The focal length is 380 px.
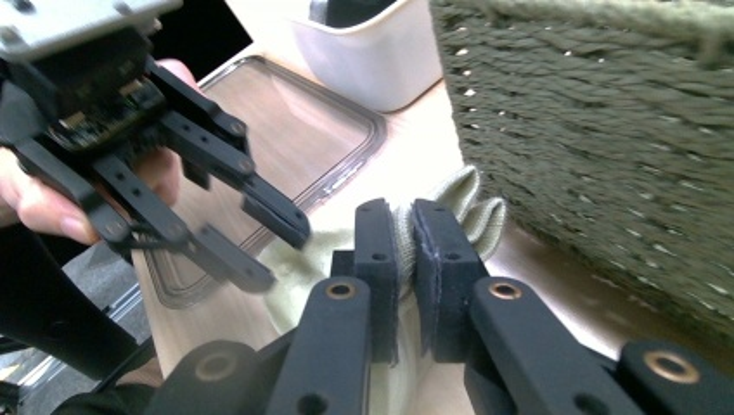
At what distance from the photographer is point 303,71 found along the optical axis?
0.372m

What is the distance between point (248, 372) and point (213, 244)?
0.388 ft

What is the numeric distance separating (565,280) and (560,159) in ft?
0.203

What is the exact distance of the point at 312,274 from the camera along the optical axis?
6.83 inches

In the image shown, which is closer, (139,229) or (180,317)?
(139,229)

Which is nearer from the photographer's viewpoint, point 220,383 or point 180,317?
point 220,383

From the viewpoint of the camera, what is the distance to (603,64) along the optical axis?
0.333 ft

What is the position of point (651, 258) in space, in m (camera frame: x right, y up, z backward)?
(0.103, -0.019, -0.134)

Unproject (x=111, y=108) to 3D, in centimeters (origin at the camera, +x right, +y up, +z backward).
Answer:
(-11.7, 4.5, -17.2)

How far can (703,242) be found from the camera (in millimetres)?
113

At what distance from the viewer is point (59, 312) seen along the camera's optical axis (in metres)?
0.403

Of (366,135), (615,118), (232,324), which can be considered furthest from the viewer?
(366,135)

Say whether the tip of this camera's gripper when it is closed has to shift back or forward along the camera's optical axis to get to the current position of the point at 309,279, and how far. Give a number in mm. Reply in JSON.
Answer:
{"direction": "forward", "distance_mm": 60}

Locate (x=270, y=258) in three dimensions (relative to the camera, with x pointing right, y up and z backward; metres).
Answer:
(-0.049, -0.027, -0.192)

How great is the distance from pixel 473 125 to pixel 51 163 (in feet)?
0.590

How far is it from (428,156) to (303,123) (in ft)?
0.423

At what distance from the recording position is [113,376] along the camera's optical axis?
0.436 m

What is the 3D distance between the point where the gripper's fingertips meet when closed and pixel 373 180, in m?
0.145

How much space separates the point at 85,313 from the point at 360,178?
38.4 centimetres

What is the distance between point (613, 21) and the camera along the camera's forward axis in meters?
0.092

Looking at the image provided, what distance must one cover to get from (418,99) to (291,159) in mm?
110

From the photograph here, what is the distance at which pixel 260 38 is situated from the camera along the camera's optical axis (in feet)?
1.350

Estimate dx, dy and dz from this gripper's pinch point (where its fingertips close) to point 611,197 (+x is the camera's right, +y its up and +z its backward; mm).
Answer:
(77, 9, -18)

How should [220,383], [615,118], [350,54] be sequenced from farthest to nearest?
[350,54], [615,118], [220,383]

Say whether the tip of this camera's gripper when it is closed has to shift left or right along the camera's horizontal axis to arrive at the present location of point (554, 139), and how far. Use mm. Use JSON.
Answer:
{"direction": "right", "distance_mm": 59}

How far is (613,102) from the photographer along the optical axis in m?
0.107

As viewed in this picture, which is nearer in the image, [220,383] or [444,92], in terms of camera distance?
[220,383]
